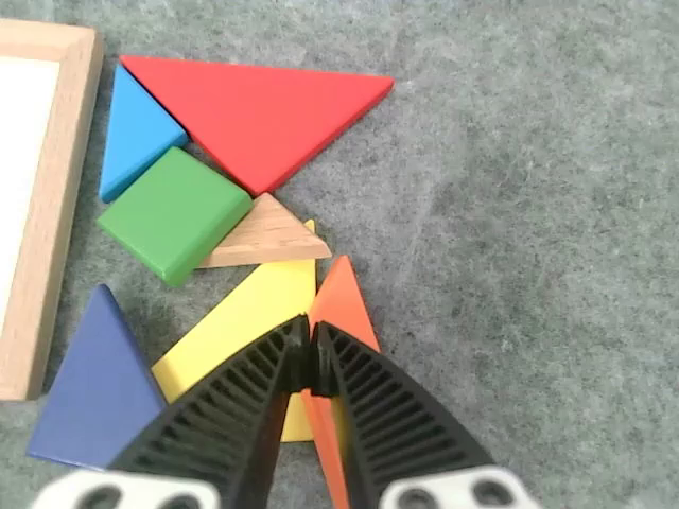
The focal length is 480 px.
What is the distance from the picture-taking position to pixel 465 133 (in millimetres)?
172

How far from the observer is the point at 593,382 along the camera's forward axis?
0.505ft

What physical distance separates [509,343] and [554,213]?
0.048 metres

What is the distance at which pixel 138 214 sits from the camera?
0.146 metres

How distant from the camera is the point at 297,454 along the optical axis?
0.459ft

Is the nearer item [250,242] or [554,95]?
[250,242]

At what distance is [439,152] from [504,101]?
32 mm

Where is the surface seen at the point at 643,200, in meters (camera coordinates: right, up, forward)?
(0.109, 0.017, 0.171)

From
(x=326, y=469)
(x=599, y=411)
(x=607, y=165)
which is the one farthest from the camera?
(x=607, y=165)

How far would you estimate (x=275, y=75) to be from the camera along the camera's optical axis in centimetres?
16.8

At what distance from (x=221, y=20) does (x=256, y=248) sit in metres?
0.089

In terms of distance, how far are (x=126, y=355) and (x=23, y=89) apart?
3.67 inches

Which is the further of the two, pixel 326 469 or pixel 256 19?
pixel 256 19

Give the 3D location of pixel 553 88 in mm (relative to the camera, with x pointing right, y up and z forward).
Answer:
(81, 59, 179)

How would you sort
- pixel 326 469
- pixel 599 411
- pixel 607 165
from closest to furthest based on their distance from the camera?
pixel 326 469 → pixel 599 411 → pixel 607 165

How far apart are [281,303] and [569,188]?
10.8cm

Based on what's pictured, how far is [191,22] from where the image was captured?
17.3 cm

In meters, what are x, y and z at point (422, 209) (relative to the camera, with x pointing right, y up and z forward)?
(0.030, 0.013, 0.164)

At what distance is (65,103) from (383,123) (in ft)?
0.338

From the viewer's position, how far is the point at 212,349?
0.140 metres

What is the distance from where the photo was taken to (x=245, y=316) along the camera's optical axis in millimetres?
143

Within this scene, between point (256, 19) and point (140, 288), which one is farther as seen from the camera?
point (256, 19)

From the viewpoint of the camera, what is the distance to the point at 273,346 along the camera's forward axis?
4.33 inches
